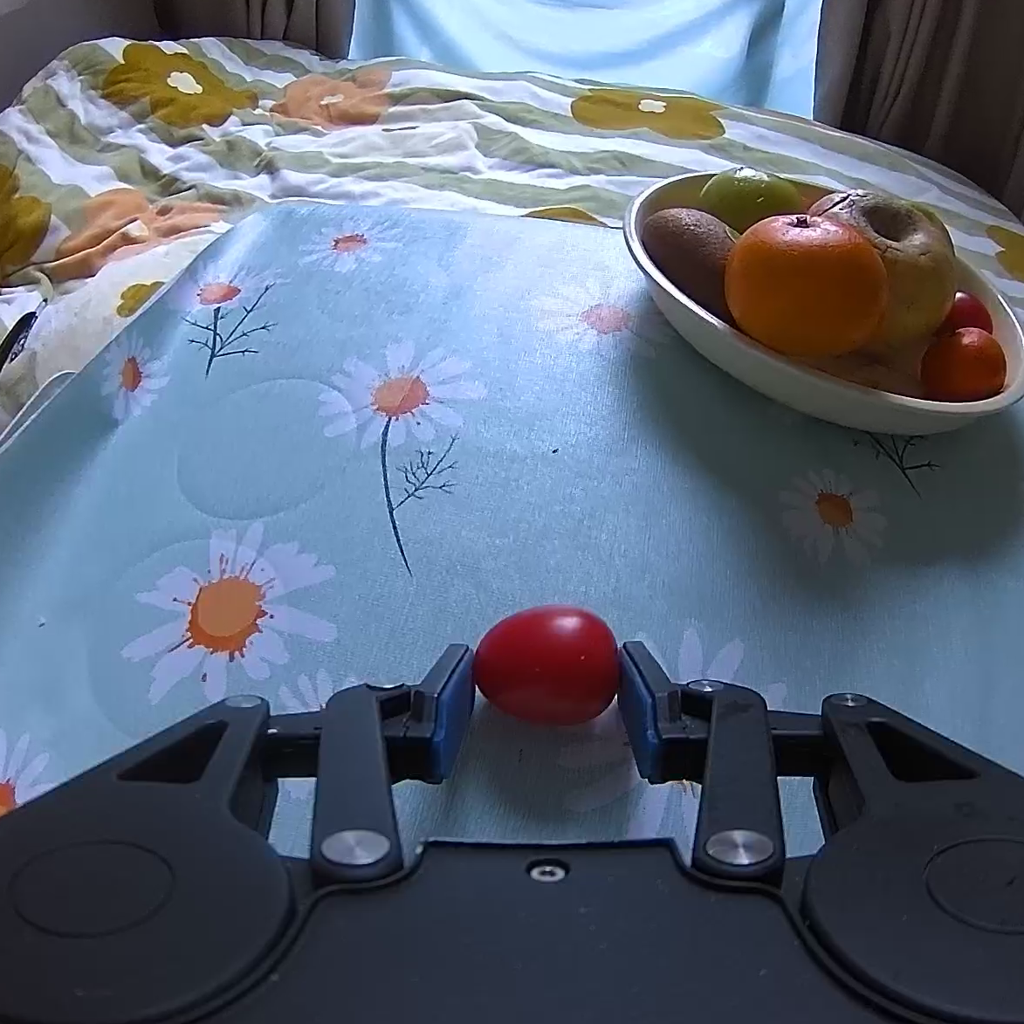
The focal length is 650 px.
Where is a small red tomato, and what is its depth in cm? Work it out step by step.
Location: (547, 663)
Edge pixels: (546, 606), (546, 725)
Size in pixels = 725 - 606 = 119 px
Real size: about 2.7 cm
Distance from the camera = focal length * real size / size in pixels = 650 * 2.7 / 119 = 14.7 cm
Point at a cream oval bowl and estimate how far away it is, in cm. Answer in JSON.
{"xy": [838, 384], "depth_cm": 19.4}
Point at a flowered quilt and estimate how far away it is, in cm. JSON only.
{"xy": [349, 127], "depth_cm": 91.2}
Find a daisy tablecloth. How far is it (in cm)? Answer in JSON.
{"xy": [471, 467], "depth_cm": 21.1}
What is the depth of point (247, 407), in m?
0.226
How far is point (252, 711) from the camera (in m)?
0.092
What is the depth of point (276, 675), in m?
0.162
